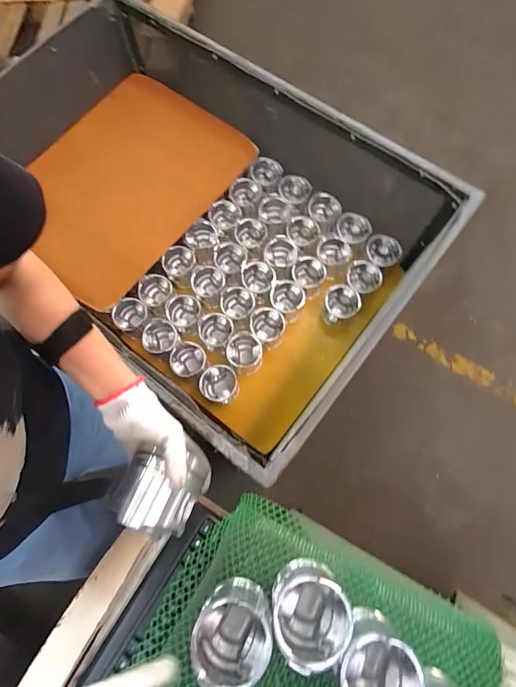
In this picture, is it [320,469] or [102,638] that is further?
[320,469]

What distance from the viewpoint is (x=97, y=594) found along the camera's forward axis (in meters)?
0.54

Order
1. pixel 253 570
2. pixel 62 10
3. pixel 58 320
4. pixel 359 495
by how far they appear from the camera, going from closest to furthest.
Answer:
pixel 58 320, pixel 253 570, pixel 359 495, pixel 62 10

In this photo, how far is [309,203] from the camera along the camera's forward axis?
0.99m

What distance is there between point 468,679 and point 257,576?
28.9 cm

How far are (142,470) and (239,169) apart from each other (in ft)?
2.94

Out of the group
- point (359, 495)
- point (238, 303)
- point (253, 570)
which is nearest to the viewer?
point (253, 570)

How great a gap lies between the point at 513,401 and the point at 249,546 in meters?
1.16

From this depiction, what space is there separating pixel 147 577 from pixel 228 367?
17.83 inches

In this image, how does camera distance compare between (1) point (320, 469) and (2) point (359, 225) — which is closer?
(2) point (359, 225)

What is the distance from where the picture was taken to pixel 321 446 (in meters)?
1.28

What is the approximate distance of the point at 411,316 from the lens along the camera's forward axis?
1485mm

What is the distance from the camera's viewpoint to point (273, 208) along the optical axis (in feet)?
3.39

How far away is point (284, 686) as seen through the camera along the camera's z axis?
0.43 m

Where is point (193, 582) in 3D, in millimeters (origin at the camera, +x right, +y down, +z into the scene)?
(-90, 331, 487)

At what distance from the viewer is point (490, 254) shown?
178.4 centimetres

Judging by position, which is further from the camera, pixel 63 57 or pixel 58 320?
pixel 63 57

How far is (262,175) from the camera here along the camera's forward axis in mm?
1067

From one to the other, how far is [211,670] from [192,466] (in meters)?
0.23

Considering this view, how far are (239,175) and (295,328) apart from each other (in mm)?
461

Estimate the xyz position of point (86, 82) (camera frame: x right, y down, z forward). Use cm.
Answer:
(-50.3, -76.4, 106.7)

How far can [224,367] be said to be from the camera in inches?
35.04

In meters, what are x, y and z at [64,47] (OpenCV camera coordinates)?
(-0.538, -0.823, 1.018)
